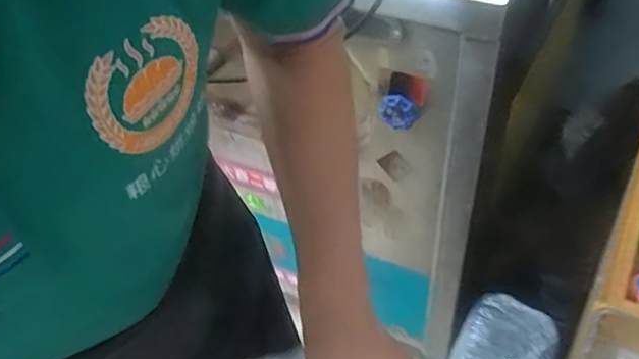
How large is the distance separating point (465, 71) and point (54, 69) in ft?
2.189

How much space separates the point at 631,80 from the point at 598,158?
0.221m

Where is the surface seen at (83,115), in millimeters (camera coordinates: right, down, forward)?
(-87, -23, 228)

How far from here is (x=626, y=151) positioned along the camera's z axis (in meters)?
1.611

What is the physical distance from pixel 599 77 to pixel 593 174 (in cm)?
27.5

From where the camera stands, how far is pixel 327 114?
0.441m

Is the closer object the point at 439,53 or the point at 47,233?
the point at 47,233

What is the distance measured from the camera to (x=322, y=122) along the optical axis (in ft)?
1.447

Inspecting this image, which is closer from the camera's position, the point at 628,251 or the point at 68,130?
the point at 68,130

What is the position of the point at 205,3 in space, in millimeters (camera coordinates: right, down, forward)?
(-48, -73, 260)

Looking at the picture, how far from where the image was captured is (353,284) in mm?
432

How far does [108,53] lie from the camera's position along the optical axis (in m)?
0.225

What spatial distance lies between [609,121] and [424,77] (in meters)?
1.029

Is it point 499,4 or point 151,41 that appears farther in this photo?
point 499,4

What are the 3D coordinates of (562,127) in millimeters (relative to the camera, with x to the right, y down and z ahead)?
(696, -147, 1750)

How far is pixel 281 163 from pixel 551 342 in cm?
78.5

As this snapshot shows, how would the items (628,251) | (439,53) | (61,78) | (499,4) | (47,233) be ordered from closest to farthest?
(61,78)
(47,233)
(628,251)
(499,4)
(439,53)

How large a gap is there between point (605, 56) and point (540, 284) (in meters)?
0.820

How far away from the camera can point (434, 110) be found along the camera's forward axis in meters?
0.879

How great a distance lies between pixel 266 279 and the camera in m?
0.601

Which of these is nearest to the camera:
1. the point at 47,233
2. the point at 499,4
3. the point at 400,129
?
the point at 47,233

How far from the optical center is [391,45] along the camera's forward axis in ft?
2.799

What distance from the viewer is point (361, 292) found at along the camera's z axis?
1.419ft
